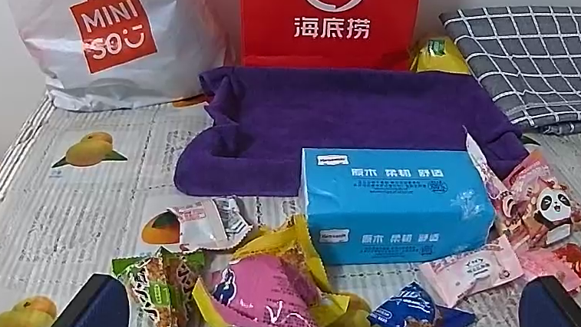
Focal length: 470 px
If the small blue packet at pixel (417, 314) is dragged toward the pink packet at pixel (267, 302), which side of the small blue packet at pixel (417, 314) trails, right or left?
right
Which direction word would mislead someone about where the panda is relative to the small blue packet at pixel (417, 314), right or left?
left
If the arm picks up objects in order from the right of the image to the left, which does it grab first, the green packet at pixel (164, 288) or the pink packet at pixel (267, 302)?
the pink packet
If the panda and the green packet at pixel (164, 288) traded places, would the panda end up to the right or left of the green packet at pixel (164, 288)?
left
